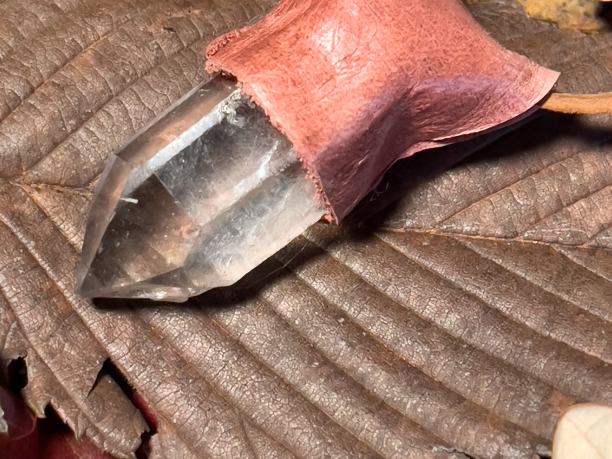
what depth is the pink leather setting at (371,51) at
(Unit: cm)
About 15.0 centimeters.
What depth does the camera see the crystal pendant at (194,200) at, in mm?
About 157 millimeters.
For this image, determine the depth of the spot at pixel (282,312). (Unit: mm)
About 166 millimeters.
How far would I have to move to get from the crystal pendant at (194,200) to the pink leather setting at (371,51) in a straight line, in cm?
About 2.5 centimeters.
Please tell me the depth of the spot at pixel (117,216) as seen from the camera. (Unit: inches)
About 6.2 inches.
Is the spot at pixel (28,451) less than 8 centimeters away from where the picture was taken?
No.
